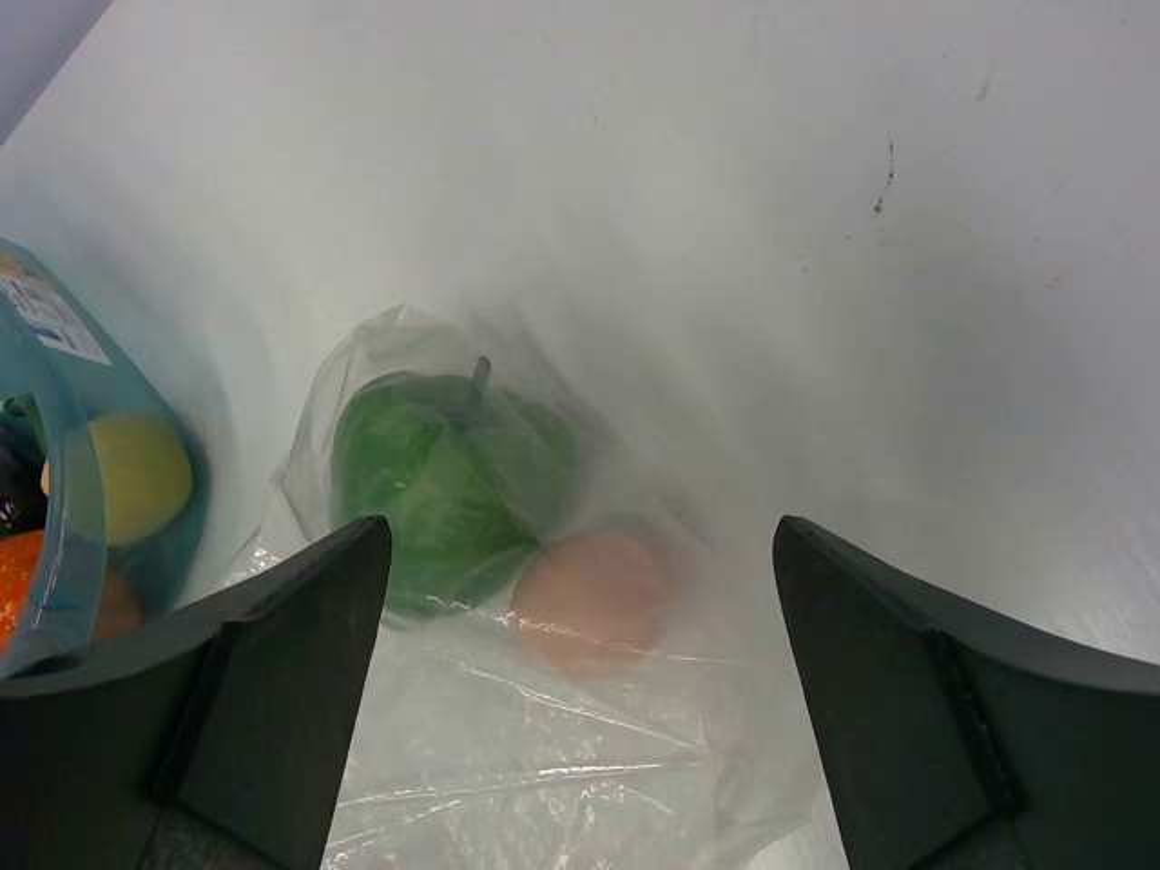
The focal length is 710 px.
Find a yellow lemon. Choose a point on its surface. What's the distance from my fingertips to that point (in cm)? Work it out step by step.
Where the fingertips would meet: pixel (578, 535), depth ≈ 14.9 cm
Yellow lemon: pixel (147, 475), depth ≈ 33.5 cm
Ahead = object depth - fingertip depth = 33.5 - 14.9 = 18.6 cm
Right of the fingertips ≈ -20.8 cm
Down from the fingertips ≈ -0.4 cm
Straight-line distance = √(ahead² + right² + down²) = √(18.6² + (-20.8)² + (-0.4)²) = 27.9 cm
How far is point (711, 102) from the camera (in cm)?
25.5
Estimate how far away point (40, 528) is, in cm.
37.8
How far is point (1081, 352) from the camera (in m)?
0.197
